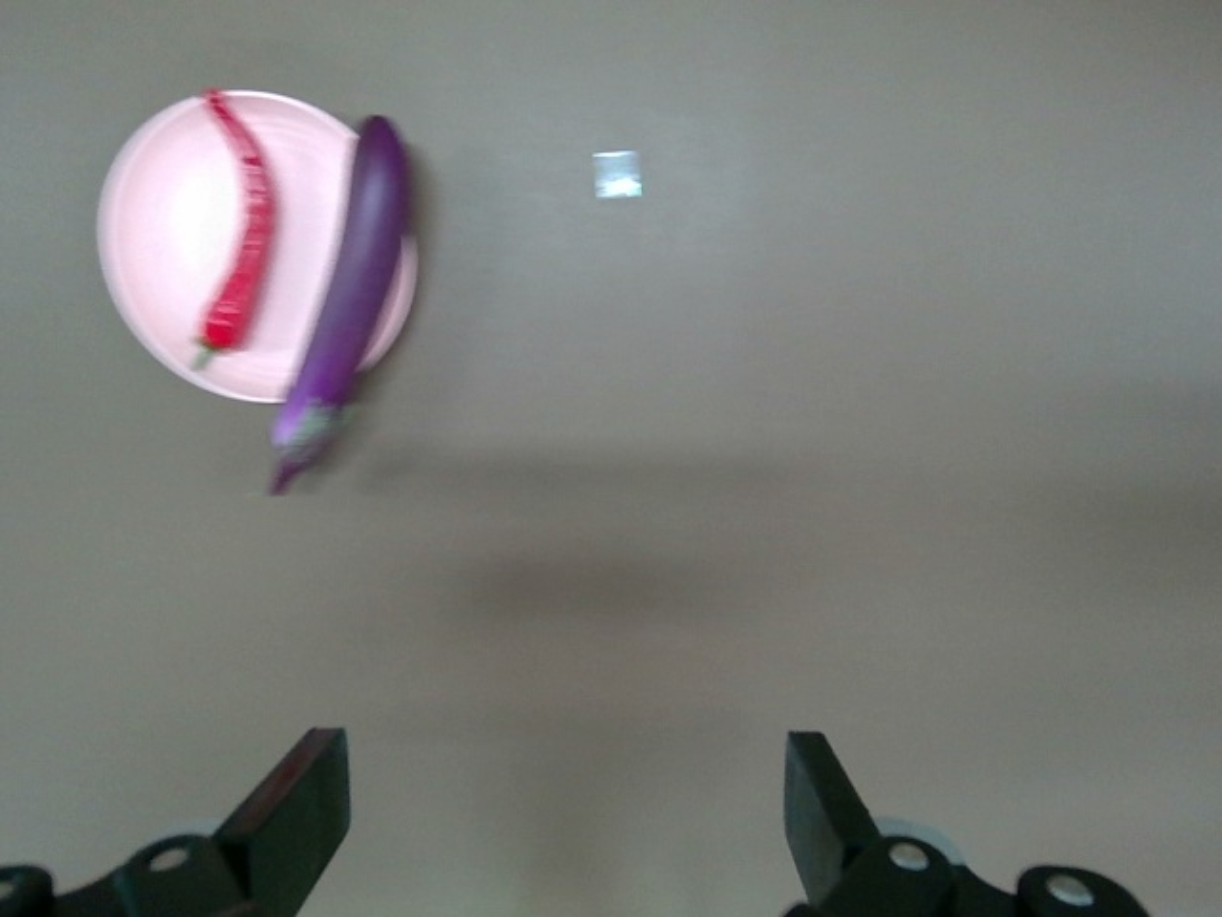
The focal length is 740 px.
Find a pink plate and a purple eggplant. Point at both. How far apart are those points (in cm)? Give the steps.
Pink plate: at (172, 191), depth: about 49.5 cm
Purple eggplant: at (308, 425), depth: about 47.9 cm
Difference across the image: about 18.7 cm
Depth difference = 49.5 - 47.9 = 1.6 cm
Distance = sqrt(difference across the image^2 + depth difference^2) = sqrt(18.7^2 + 1.6^2) = 18.8 cm
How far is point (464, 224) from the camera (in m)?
0.514
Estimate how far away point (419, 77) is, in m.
0.493
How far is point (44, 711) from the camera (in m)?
0.580
